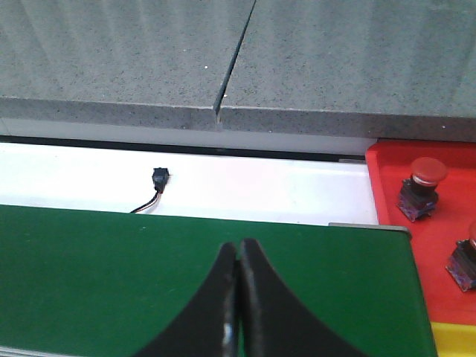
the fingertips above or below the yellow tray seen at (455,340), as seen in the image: above
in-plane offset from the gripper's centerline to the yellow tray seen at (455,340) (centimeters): right: 19.7, down: 19.4
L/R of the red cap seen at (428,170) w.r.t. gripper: right
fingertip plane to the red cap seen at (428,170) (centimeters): 29.2
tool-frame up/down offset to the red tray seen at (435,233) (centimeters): down: 15.6
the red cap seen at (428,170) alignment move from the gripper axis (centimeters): right: 21.2, down: 7.5
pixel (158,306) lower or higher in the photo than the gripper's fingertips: lower
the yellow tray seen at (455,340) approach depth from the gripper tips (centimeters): 16.5
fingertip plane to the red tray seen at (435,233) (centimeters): 29.2
